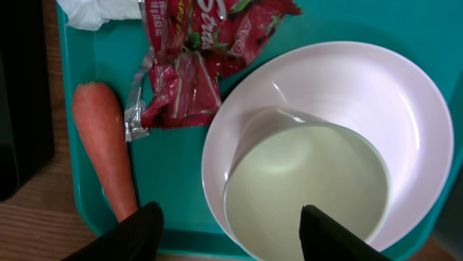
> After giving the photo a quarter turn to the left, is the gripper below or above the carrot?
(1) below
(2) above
2
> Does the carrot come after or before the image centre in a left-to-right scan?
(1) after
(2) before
2
